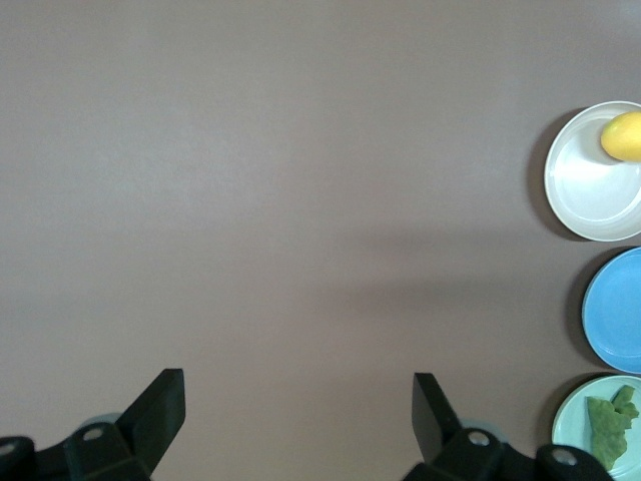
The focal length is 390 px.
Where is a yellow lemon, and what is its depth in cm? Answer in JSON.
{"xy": [622, 135], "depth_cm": 51.9}
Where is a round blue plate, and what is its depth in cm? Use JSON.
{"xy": [616, 312], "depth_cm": 58.6}
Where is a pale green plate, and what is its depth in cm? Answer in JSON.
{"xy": [570, 416], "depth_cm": 60.1}
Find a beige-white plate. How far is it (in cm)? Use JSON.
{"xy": [586, 189], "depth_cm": 56.6}
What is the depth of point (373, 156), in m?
0.554
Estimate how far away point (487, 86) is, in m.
0.550
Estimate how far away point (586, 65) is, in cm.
55.3
